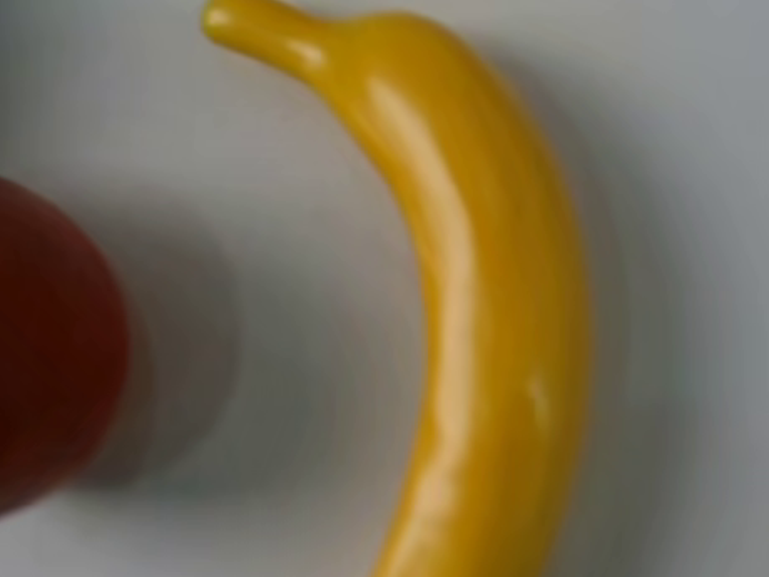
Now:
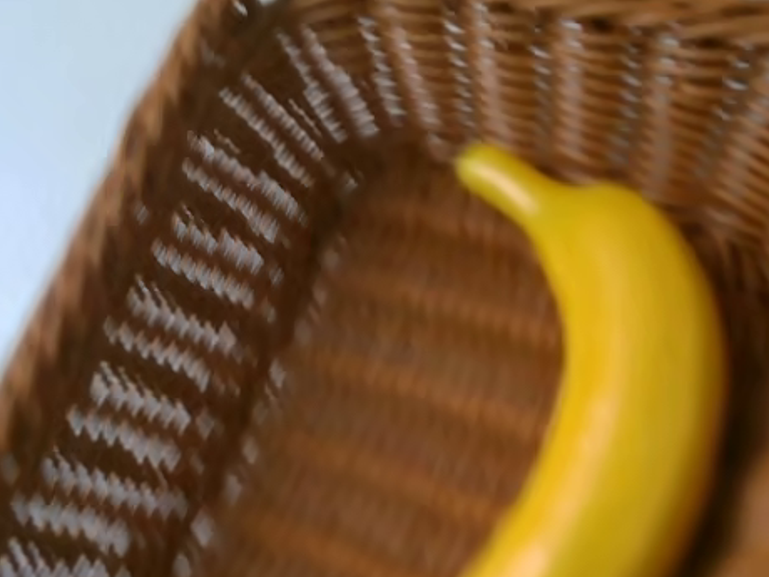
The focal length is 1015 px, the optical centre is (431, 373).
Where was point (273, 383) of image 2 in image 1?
out of view
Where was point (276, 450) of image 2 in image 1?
out of view
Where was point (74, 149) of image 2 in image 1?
out of view
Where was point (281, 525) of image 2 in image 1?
out of view
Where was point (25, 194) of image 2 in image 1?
out of view
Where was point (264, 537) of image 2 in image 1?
out of view
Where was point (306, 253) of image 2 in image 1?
out of view
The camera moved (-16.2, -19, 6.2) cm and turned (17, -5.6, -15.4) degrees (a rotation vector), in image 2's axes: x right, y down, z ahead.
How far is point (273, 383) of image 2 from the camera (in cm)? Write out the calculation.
Same point in image 1: out of view, so can't triangulate
Depth ≈ 30.9 cm
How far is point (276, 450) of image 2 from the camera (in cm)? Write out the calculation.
Same point in image 1: out of view, so can't triangulate
Depth ≈ 30.4 cm
